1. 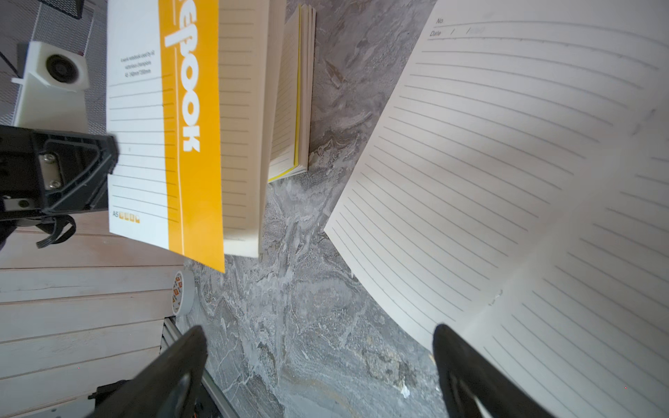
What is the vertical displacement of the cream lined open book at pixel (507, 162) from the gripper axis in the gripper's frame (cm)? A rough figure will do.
Up by 4 cm

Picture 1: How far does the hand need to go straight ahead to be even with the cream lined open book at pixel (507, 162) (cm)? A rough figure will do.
8 cm

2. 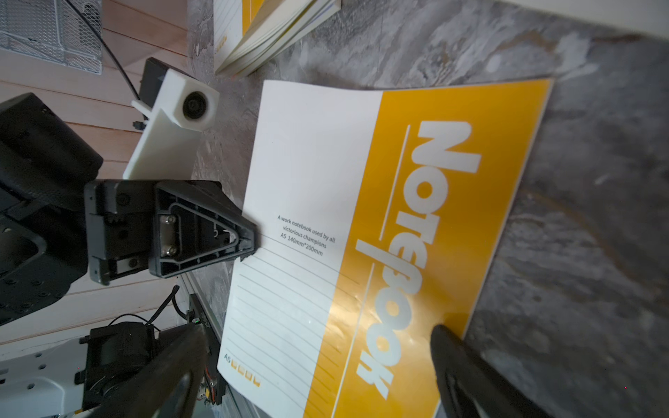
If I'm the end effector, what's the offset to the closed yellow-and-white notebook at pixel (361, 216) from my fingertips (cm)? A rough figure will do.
Right by 2 cm, up by 3 cm, forward by 5 cm

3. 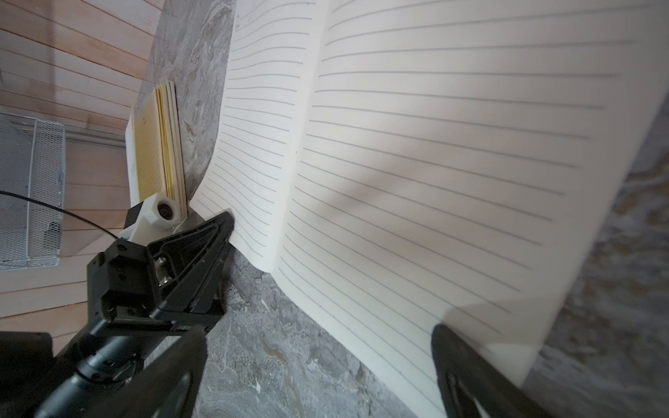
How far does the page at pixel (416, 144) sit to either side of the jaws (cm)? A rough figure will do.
Right by 4 cm

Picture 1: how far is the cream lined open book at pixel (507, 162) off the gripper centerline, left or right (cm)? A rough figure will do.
Right by 12 cm

